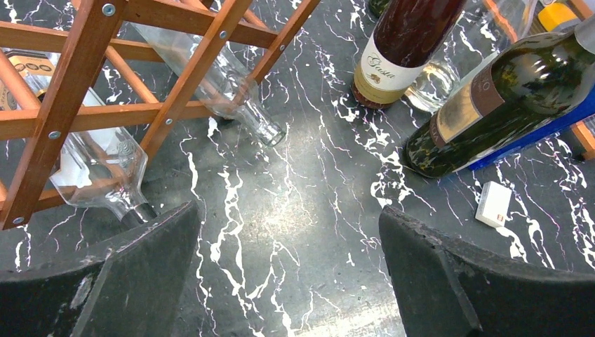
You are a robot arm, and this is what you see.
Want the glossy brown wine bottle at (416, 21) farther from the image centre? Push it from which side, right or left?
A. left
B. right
A

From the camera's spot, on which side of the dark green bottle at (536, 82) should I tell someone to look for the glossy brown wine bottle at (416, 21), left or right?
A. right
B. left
B

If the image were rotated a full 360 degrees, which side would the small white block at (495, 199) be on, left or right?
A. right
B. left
A

